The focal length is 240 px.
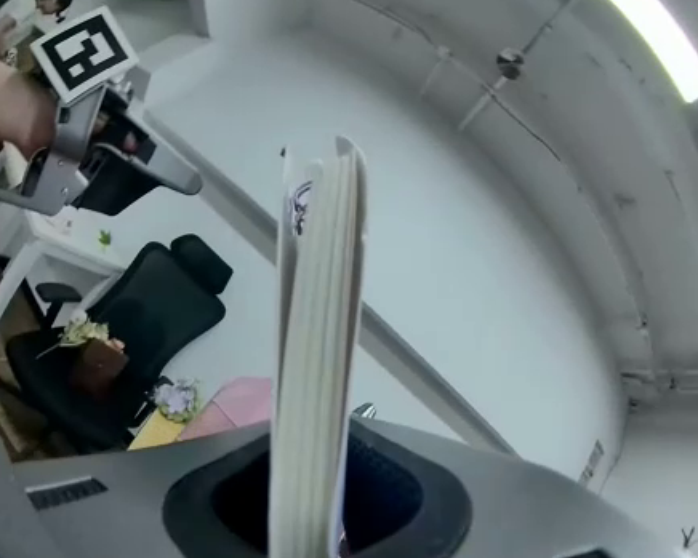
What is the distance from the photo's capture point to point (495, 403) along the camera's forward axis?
1.33 metres

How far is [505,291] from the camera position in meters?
1.52

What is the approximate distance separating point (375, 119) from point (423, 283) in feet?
3.90

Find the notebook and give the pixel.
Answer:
(319, 368)

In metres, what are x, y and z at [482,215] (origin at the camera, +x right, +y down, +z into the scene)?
(0.956, -0.461, 1.614)

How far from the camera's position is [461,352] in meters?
1.32

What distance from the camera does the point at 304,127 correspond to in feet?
4.52

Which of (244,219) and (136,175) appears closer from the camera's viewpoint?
(136,175)

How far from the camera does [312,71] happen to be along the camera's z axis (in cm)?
152.6

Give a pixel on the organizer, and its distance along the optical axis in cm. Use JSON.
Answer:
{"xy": [231, 406], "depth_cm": 27.9}

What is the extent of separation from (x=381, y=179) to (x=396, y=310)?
0.79 m

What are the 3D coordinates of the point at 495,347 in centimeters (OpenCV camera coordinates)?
(94.8, 42.7, 140.6)

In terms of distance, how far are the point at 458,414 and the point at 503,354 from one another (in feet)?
1.62

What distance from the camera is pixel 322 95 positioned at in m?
1.48

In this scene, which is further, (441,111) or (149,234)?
(441,111)

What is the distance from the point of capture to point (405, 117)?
1636mm

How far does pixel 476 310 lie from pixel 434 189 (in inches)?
32.36

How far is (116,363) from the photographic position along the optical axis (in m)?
0.60

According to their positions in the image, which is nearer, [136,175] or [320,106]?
[136,175]
